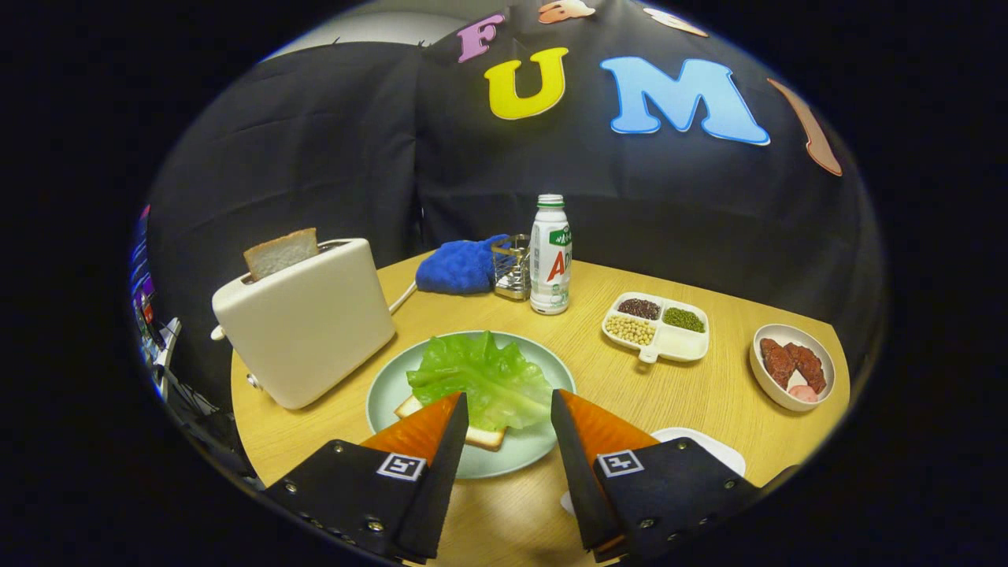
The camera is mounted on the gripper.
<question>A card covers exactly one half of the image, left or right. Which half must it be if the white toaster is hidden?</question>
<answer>left</answer>
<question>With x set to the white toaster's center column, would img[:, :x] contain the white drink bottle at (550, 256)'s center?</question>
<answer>no</answer>
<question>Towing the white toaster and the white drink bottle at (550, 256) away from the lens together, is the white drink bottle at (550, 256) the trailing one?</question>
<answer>no</answer>
